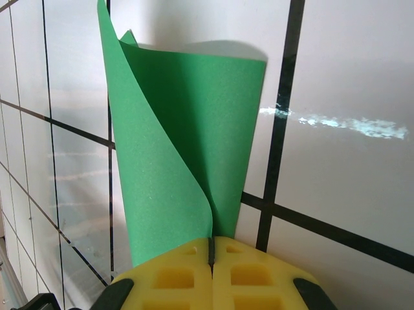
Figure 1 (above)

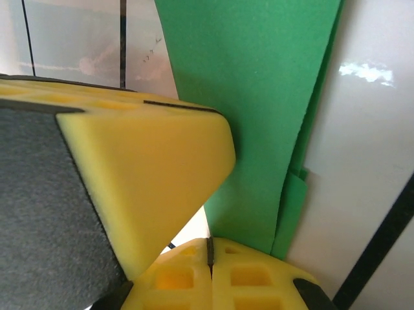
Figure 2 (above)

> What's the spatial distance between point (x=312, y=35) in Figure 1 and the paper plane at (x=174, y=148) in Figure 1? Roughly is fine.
5 centimeters
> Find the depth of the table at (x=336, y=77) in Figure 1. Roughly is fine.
6 centimeters
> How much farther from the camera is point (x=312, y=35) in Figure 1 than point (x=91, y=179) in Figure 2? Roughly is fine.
2 centimeters
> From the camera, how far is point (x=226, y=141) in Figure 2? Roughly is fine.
7 centimeters
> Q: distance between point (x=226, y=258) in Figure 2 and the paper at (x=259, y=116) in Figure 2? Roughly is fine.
4 centimeters
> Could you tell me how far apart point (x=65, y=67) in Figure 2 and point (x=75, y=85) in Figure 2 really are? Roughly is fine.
7 centimeters
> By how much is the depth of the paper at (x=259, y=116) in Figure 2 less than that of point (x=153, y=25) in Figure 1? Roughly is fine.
4 centimeters
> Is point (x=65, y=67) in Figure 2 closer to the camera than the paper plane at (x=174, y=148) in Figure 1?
no
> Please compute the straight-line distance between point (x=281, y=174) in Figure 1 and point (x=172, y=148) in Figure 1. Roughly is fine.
4 centimeters
